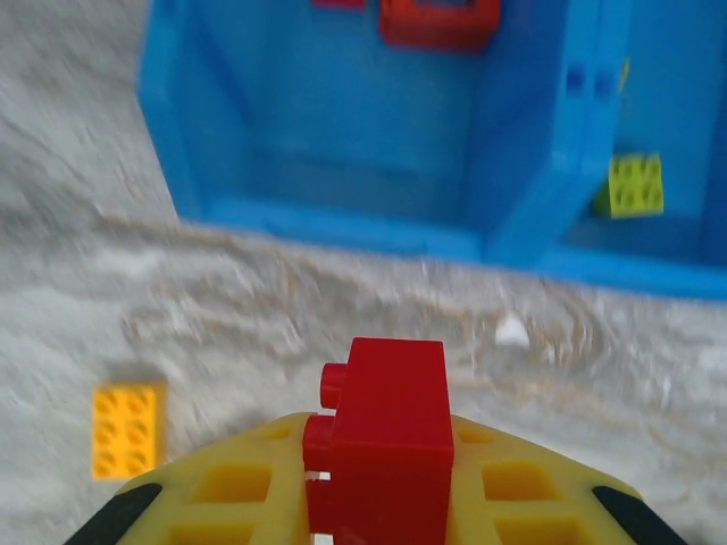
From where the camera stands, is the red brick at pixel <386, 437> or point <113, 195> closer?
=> That would be the red brick at pixel <386, 437>.
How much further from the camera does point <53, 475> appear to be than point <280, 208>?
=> 4.6 centimeters farther.
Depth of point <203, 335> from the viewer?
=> Around 25.3 centimeters.
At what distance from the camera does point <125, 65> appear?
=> Estimated at 25.2 centimeters.
